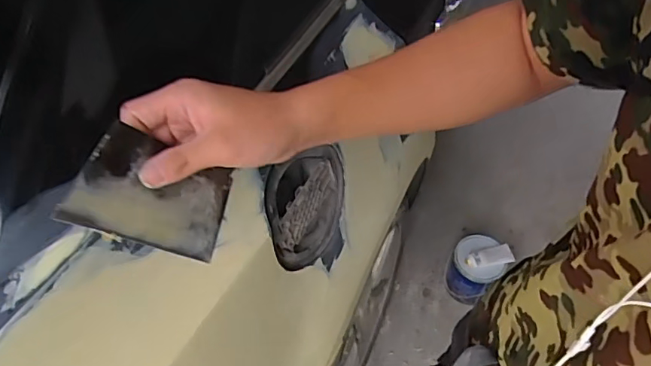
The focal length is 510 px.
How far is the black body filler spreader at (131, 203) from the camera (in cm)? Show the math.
Opposite edges: (81, 169), (225, 210)
Real size ≈ 10.9 cm
Size in the image = sqrt((225 - 81)^2 + (210 - 169)^2) = 150 px
Distance = focal length * real size / size in the image = 510 * 10.9 / 150 = 37.1 cm
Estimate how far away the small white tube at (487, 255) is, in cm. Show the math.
Opposite edges: (465, 263), (512, 252)
Real size ≈ 13.1 cm
Size in the image = sqrt((512 - 465)^2 + (263 - 252)^2) = 48 px
Distance = focal length * real size / size in the image = 510 * 13.1 / 48 = 139.2 cm
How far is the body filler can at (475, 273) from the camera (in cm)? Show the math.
Opposite edges: (452, 297), (506, 243)
Real size ≈ 21.6 cm
Size in the image = sqrt((506 - 452)^2 + (297 - 243)^2) = 76 px
Distance = focal length * real size / size in the image = 510 * 21.6 / 76 = 144.9 cm
